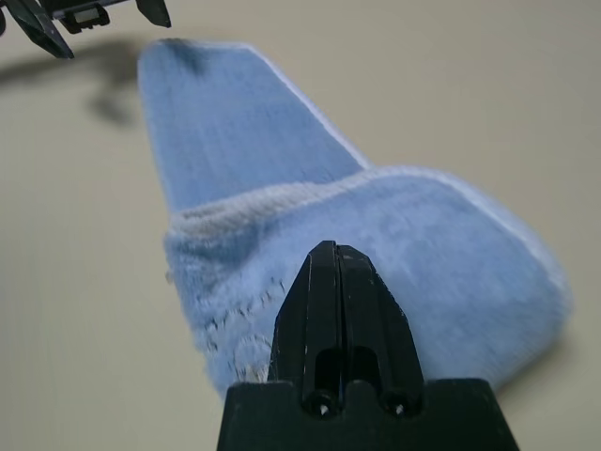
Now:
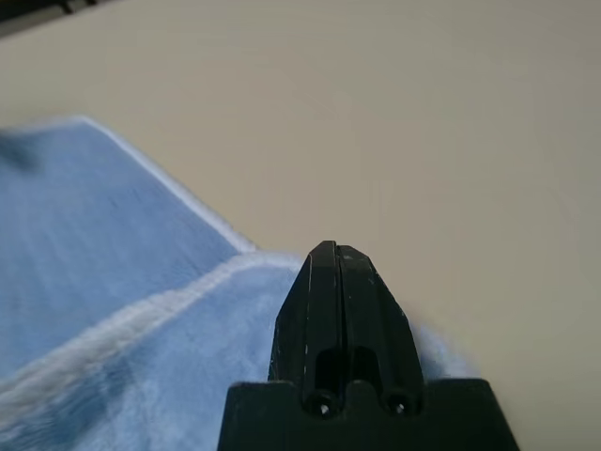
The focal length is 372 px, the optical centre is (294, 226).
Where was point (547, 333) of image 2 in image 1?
out of view
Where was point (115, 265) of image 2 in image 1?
[264, 157]
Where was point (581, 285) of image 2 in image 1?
out of view
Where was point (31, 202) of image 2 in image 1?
[202, 99]
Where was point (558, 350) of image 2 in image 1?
out of view
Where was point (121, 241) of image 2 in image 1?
[271, 142]
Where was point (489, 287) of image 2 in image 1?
[583, 258]
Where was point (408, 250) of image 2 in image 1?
[512, 211]
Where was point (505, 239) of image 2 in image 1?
out of view
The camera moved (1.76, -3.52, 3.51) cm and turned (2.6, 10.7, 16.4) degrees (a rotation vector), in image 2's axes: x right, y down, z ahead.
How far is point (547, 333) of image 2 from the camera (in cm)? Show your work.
Same point in image 1: out of view, so can't triangulate
Estimated depth ≈ 13.4 cm
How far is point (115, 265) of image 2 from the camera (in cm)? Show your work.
Same point in image 1: (264, 157)
Lens distortion: small
With the camera's turn undone = (264, 157) rotated by (-2.6, -10.7, -16.4) degrees = (177, 194)
Parallax in y = 194 - 265 = -71 px
Pixels from centre = 194 - 226 = -32 px
Depth = (focal length · move down - pixels from centre · move ahead) / parallax = (372 · (-3.52) - (-32) · 3.51) / (-71) = (-1309.44 - (-112.32)) / (-71) = -1197.12 / (-71) = 16.9 cm
